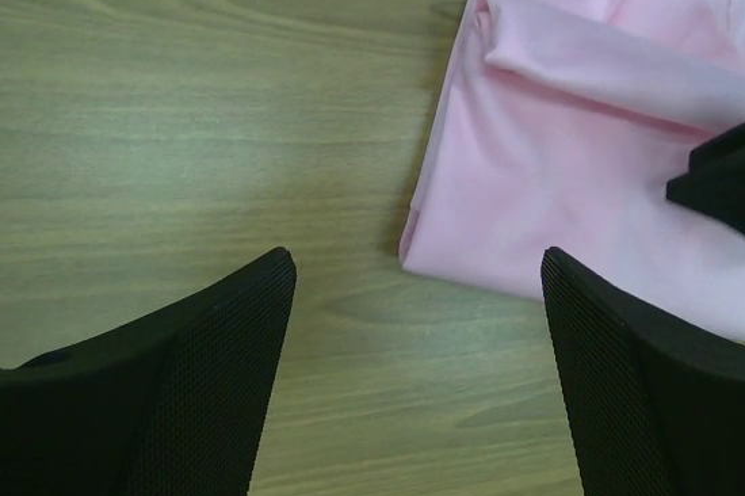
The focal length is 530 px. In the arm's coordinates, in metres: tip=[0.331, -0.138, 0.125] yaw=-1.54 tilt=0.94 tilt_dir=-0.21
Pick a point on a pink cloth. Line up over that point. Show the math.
Pink cloth: at (621, 39)
Going straight down, the gripper lands at: (355, 232)
Gap right in the picture ≈ 0.126 m
Gap up in the picture ≈ 0.093 m
Picture right, in the arm's axes = (cos(yaw), sin(yaw)) = (cos(-1.54), sin(-1.54)) = (0.031, -1.000)
Picture up, in the arm's axes = (-sin(yaw), cos(yaw)) = (1.000, 0.031)
Move = gap right × picture right + gap up × picture up = 0.126 × (0.031, -1.000) + 0.093 × (1.000, 0.031) = (0.097, -0.123) m
New position = tip + move = (0.331, -0.138) + (0.097, -0.123) = (0.428, -0.261) m
Distance to move = √(0.097² + (-0.123)²) = 0.157 m
Lined up to begin with (within 0.02 m)? 0.157 ≥ 0.02, so no
